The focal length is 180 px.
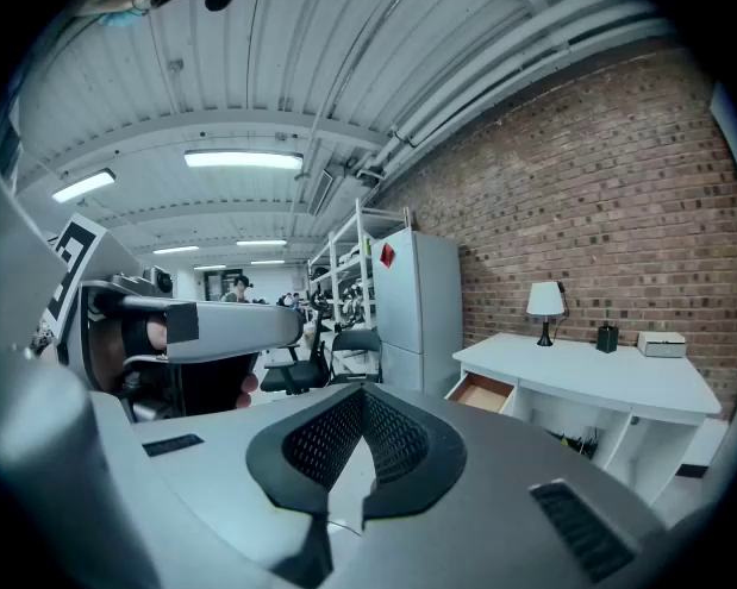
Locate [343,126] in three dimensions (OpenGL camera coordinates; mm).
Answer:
(-247, 1683, -1391)

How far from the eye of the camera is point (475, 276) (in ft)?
4.329

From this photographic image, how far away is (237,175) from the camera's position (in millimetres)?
1879

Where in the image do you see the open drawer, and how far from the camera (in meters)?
(482,393), 0.820 meters

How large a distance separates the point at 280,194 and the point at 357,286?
229.0cm

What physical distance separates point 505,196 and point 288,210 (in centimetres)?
320.1

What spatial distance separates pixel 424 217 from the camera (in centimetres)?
172.7

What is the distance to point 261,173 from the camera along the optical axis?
6.470ft

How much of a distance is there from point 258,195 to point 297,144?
1.350 metres

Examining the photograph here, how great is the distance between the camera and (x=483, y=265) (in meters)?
1.247

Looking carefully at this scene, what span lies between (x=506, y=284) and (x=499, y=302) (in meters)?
0.144

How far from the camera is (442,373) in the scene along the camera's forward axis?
1.268 metres

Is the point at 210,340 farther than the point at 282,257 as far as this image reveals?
No

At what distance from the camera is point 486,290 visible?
1.251 m

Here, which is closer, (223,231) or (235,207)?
(235,207)

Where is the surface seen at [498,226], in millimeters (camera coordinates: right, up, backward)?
(951, 494, -1101)

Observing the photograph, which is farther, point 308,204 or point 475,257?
point 308,204

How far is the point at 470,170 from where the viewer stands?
1188 millimetres
